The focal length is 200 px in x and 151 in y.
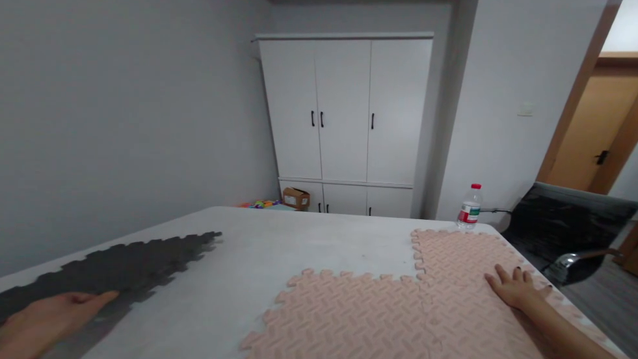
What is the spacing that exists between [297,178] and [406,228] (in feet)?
4.259

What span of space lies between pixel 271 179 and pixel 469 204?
64.84 inches

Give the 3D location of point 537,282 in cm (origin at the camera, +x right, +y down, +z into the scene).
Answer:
(48.8, 31.3, 31.7)

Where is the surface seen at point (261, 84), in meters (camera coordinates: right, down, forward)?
(-0.366, -0.863, 1.676)

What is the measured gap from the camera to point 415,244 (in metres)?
0.557

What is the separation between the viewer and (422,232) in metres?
0.638

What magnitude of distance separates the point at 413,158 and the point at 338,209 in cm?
86.8

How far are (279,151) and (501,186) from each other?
1.695 meters

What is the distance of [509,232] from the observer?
1.034 m

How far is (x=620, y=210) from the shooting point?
0.519 m

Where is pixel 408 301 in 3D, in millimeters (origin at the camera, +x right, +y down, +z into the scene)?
(168, 321, 345)

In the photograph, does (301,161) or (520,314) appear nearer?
(520,314)

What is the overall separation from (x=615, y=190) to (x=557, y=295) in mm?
3857

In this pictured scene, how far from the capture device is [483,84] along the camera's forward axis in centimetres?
97.4

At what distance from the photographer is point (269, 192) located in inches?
80.05

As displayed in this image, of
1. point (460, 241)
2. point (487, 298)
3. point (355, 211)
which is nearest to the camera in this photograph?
point (487, 298)

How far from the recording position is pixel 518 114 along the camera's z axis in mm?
965

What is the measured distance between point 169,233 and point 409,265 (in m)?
0.755

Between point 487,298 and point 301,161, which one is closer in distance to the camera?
point 487,298

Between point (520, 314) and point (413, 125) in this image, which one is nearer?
point (520, 314)

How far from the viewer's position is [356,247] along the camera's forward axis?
0.591 meters

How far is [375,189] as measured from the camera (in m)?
1.577

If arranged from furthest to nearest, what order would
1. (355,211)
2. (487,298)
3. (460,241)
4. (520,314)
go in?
(355,211) → (460,241) → (487,298) → (520,314)
